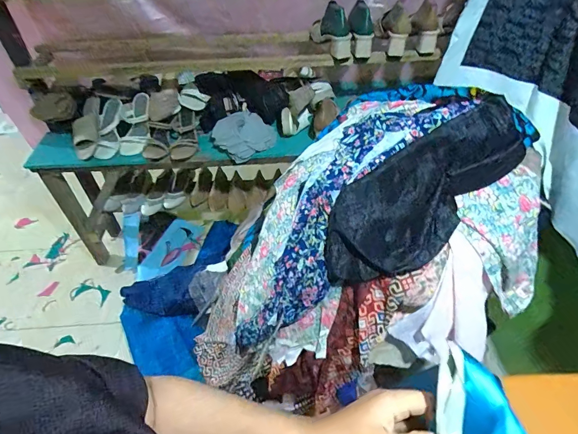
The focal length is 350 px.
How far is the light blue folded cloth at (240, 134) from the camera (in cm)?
115.4
